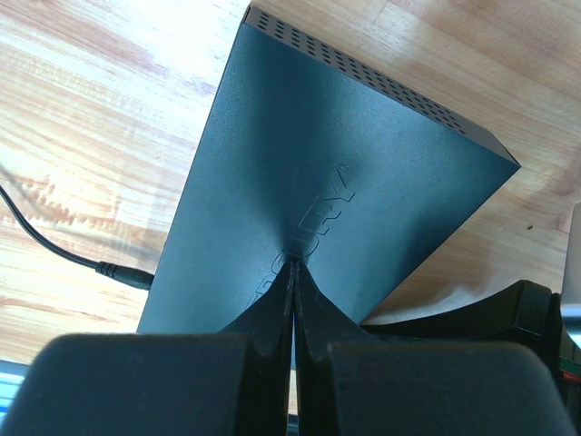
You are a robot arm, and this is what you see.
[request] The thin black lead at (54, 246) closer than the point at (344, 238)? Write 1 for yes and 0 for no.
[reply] 0
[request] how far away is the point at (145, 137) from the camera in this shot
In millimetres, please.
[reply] 136mm.
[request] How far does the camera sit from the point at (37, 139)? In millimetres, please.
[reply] 136mm.
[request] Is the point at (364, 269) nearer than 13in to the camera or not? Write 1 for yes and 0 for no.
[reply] 1
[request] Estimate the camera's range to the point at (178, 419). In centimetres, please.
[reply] 2.8cm.
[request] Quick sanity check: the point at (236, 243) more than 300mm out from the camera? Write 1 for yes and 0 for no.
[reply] 0
